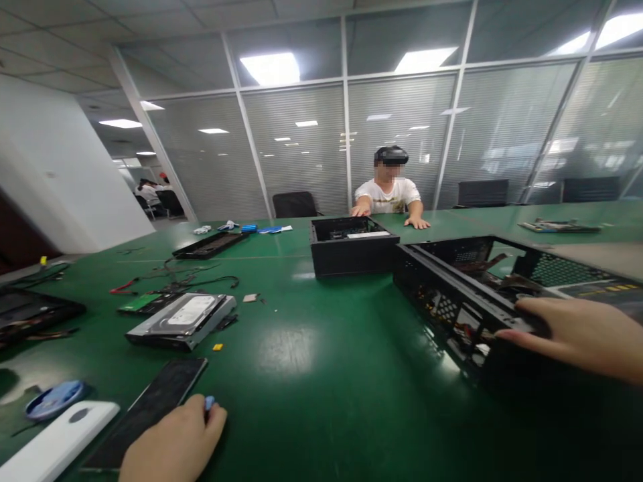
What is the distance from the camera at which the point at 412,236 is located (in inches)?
65.49

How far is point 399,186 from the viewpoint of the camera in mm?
1546

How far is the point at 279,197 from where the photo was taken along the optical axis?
2.499m

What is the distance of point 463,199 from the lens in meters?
2.302

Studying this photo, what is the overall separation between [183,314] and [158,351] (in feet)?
0.313

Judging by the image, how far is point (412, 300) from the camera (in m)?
0.529

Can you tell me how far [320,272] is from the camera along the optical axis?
0.680 metres

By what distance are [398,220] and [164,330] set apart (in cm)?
157.5

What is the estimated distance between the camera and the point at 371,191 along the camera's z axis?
1.449m

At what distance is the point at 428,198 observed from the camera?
270.0cm

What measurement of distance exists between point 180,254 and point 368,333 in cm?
94.7

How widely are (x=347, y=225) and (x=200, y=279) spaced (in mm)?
657

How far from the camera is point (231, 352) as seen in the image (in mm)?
419

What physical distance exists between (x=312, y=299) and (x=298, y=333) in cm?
13.8

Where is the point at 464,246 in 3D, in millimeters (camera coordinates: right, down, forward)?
(411, 21, 591)

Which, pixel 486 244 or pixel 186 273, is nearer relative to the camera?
pixel 486 244

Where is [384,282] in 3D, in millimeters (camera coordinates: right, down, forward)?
(189, 167, 617)

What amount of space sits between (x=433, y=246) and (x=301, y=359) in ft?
1.599

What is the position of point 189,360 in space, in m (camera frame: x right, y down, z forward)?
(-0.256, 0.307, 0.396)
